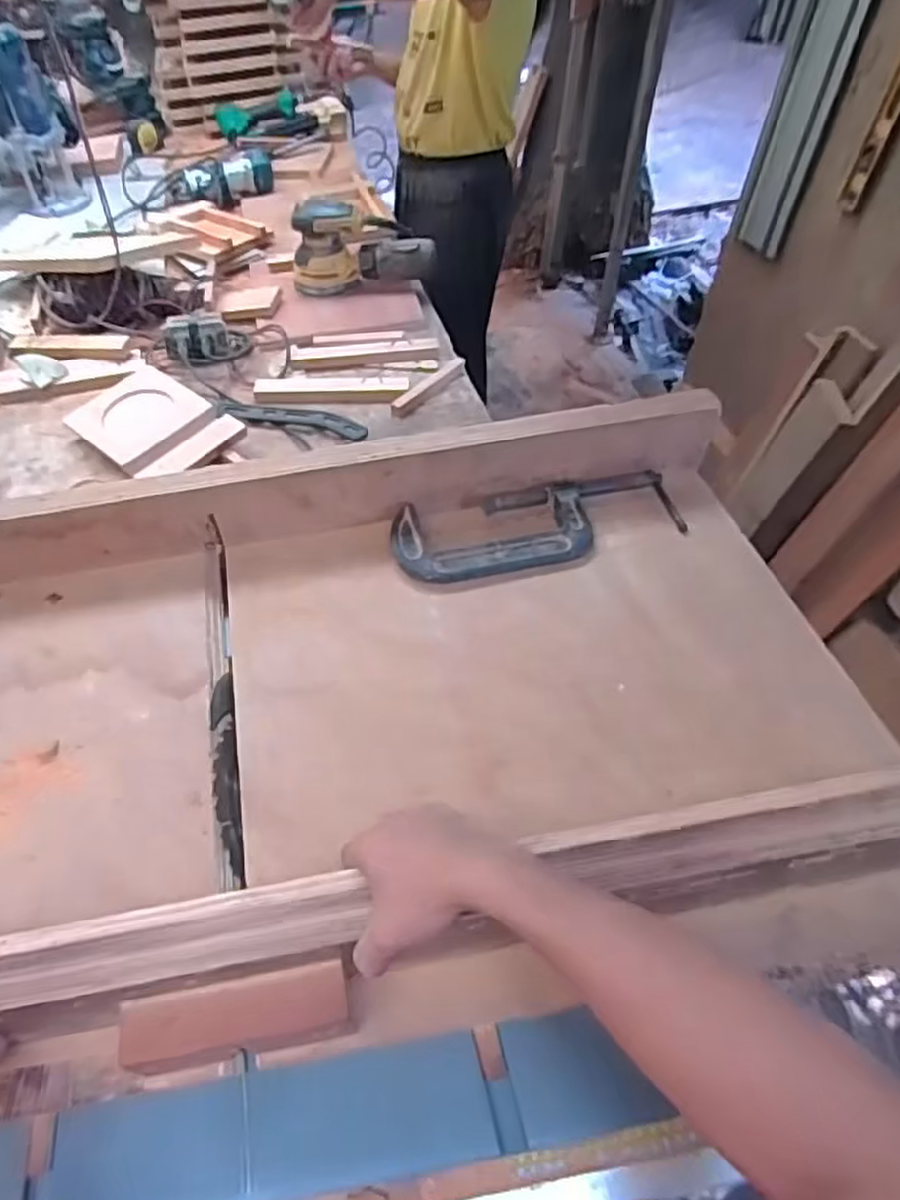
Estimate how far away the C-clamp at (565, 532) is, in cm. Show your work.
Edge pixels: (391, 551), (677, 510)
True size ≈ 35.4 cm
Size in the image = √((677 − 391)² + (551 − 510)²) = 289 px
Focal length ≈ 670 px
Distance from the camera = focal length × true size / size in the image = 670 × 35.4 / 289 = 82.1 cm
